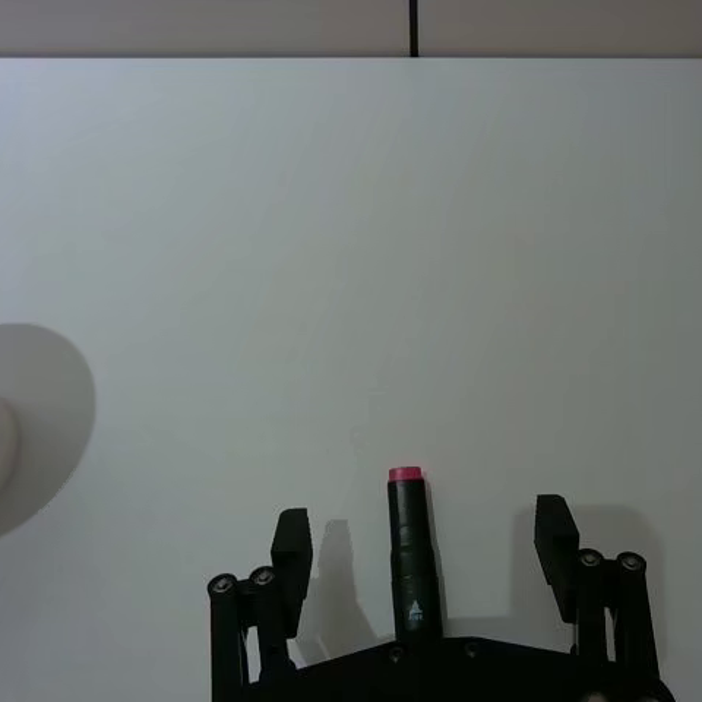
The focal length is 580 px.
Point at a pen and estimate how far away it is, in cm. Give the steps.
Position in the image: (410, 546)
Edge pixels: (391, 561), (434, 558)
Apparent size = √((434 - 391)² + (561 - 558)²) = 43 px
True size ≈ 1.5 cm
Depth = focal length × true size / apparent size = 580 × 1.5 / 43 = 20.2 cm
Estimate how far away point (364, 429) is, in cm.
23.5
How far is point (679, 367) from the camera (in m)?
0.245
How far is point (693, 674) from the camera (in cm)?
19.9
